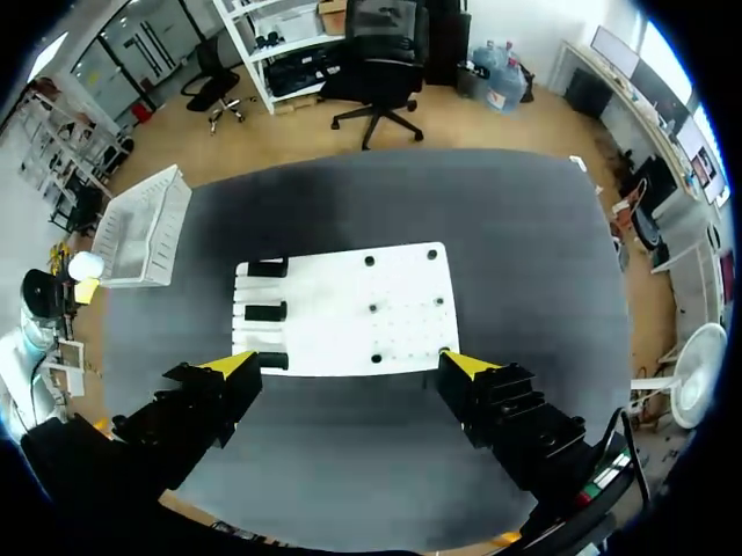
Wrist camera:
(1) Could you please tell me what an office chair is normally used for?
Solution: It is used for sitting on, usually while working at a desk.
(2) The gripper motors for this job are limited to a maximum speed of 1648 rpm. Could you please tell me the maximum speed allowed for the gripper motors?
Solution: 1648 rpm
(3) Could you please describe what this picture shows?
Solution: A wide-angle view of a workspace shows two black grippers with yellow parts over a dark grey table that holds a white board with black pieces and a white basket, with chairs, shelves and desks around it.
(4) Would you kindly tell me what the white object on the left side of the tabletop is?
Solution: It is a white plastic basket.
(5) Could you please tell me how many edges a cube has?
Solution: Twelve edges
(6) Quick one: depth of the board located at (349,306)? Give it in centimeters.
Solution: 30.0
